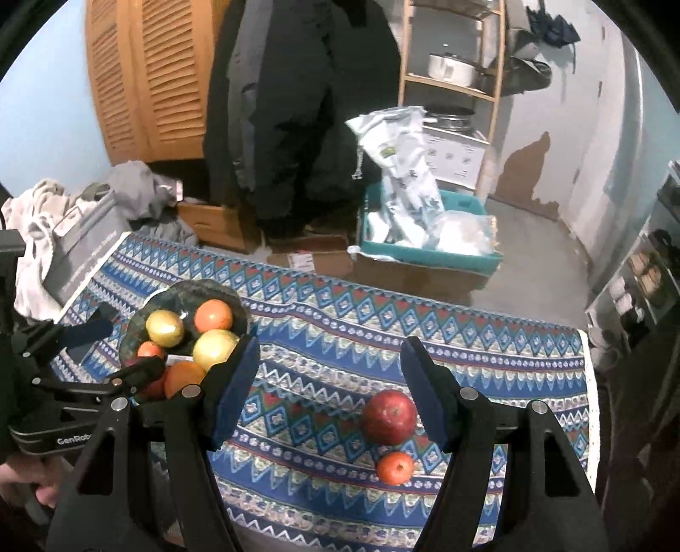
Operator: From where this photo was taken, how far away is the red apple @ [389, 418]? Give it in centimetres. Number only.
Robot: 27
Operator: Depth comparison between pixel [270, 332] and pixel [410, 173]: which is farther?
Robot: pixel [410, 173]
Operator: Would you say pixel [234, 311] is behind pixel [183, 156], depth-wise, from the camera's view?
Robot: no
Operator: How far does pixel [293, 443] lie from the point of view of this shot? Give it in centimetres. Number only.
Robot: 28
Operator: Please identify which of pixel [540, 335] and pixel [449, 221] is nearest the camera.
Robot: pixel [540, 335]
